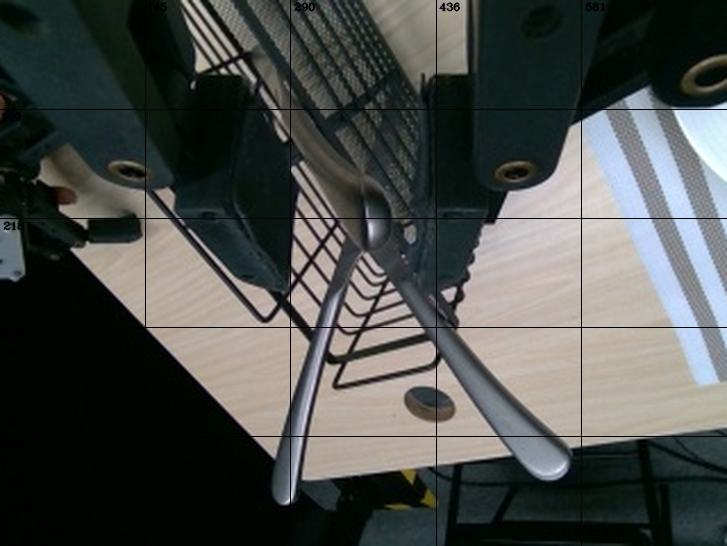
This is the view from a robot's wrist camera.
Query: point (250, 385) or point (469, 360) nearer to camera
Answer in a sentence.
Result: Of point (250, 385) and point (469, 360), the one in front from the camera's view is point (469, 360).
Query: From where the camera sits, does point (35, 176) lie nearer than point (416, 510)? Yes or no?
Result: Yes.
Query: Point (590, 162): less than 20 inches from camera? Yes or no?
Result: Yes.
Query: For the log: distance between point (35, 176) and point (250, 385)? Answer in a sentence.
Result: The vector from point (35, 176) to point (250, 385) has a length of 10.9 inches.
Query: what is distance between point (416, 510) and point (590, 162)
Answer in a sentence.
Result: The real-world distance between point (416, 510) and point (590, 162) is approximately 68.7 inches.
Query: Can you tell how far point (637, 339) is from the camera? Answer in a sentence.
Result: In this image, the depth of point (637, 339) is roughly 13.6 inches.
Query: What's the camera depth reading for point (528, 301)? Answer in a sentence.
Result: Along the camera's viewing axis, point (528, 301) is 14.0 inches out.
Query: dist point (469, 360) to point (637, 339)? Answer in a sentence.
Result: Taking depth into account, point (469, 360) and point (637, 339) are 8.2 inches apart.
